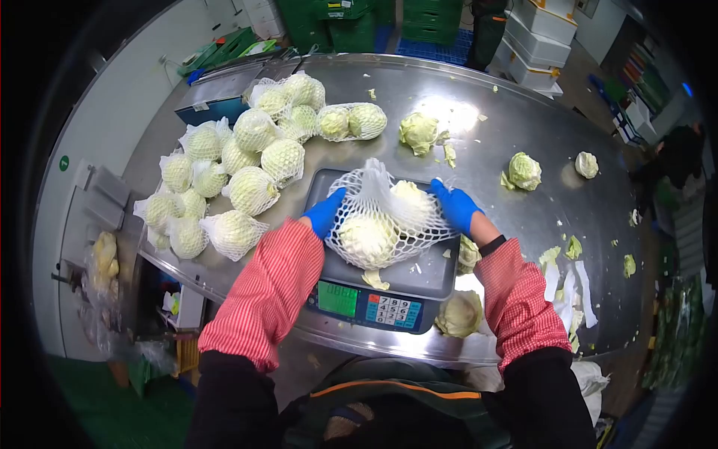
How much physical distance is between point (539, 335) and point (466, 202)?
9.37 inches

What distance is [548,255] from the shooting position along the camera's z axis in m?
0.51

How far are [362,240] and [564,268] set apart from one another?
0.62m

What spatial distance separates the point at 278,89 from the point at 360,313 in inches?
26.51

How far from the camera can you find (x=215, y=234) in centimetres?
50.1

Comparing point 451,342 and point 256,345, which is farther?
point 451,342

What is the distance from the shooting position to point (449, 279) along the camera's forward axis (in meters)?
0.42

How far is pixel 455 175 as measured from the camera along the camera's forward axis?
62.3 cm

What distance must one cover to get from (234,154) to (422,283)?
0.64m

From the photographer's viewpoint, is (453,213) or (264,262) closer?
(264,262)

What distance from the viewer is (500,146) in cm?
63.7

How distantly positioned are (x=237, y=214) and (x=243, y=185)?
7.8cm

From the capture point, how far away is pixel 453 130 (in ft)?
2.19

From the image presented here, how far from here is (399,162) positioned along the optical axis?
657mm

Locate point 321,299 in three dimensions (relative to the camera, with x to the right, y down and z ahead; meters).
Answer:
(-0.117, 0.149, 0.495)

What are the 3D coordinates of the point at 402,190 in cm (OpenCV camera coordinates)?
(4.9, -7.5, 38.9)

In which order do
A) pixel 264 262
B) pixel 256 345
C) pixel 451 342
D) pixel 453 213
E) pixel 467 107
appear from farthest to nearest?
pixel 467 107 > pixel 451 342 > pixel 453 213 > pixel 264 262 > pixel 256 345

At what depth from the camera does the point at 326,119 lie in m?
0.59

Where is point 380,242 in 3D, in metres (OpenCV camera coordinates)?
(0.010, 0.014, 0.361)

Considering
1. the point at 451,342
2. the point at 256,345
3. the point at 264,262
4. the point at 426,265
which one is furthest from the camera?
the point at 451,342

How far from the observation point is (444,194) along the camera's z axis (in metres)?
0.36

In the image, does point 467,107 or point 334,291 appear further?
point 467,107

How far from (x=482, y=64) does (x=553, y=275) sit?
167.4 cm
